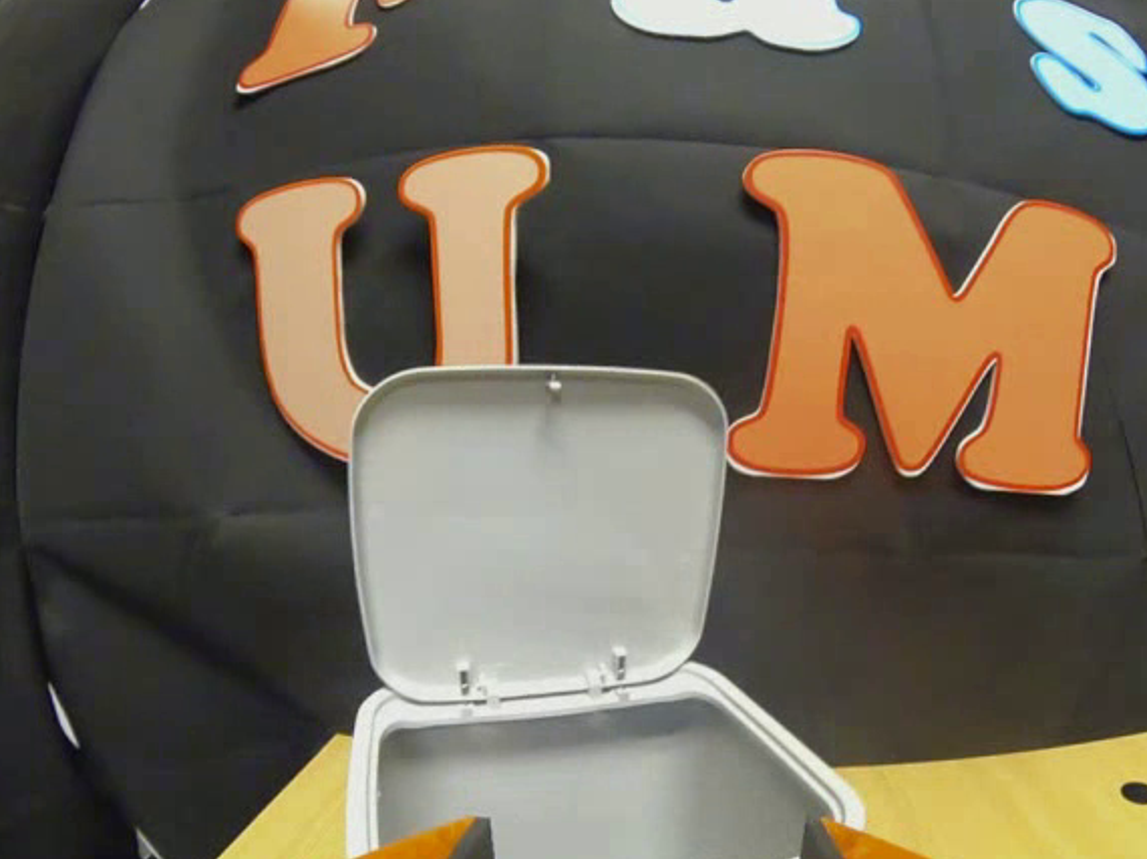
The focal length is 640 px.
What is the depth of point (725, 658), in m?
0.630
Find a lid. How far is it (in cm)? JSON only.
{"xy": [530, 469], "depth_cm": 32.7}
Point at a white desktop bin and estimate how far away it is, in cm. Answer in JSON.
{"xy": [548, 721], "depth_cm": 38.0}
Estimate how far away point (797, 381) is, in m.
0.504
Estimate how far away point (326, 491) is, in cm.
59.3
